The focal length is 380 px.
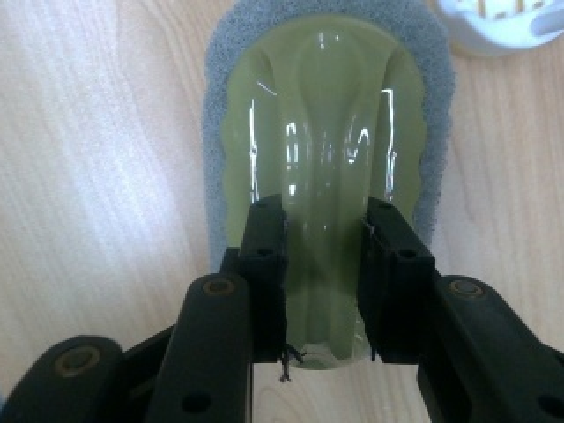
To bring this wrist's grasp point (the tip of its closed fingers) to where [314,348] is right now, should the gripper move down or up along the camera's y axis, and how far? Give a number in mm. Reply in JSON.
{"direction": "down", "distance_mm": 30}

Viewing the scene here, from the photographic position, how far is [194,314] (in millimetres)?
64

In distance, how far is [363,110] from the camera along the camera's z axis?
0.091 m

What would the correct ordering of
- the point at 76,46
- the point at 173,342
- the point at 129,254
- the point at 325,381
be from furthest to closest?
the point at 325,381
the point at 129,254
the point at 76,46
the point at 173,342

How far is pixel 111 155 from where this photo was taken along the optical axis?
0.556 ft

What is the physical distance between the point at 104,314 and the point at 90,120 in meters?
0.093

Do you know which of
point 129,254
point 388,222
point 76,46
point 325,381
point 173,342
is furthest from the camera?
point 325,381

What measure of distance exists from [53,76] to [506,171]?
215 mm

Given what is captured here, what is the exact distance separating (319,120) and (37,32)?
13.6 cm

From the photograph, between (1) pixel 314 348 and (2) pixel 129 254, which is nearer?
(1) pixel 314 348

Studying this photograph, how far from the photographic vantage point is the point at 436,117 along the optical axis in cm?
12.9

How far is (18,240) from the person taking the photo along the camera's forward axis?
0.174 meters

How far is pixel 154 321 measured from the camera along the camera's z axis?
191mm

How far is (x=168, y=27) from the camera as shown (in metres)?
0.160

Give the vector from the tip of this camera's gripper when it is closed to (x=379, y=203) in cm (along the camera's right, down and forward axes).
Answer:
(1.7, -0.9, -1.2)

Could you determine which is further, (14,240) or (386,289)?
(14,240)

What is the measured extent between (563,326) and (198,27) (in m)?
0.253

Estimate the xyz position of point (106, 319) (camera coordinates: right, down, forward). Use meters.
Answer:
(-0.087, 0.054, 0.188)

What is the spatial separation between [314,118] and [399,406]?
0.653ft

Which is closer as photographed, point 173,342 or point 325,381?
point 173,342

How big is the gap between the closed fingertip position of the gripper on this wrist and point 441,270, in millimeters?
121

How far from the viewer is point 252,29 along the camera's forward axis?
0.111 m

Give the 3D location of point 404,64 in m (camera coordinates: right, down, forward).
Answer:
(0.032, -0.038, 0.099)

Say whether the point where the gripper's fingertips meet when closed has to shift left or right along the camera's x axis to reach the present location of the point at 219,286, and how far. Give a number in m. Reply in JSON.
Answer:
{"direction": "left", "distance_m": 0.021}

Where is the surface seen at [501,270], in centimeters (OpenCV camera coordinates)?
(11.9, 3.2, 20.7)

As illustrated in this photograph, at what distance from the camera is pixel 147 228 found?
0.588ft

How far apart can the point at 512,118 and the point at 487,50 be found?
0.042 metres
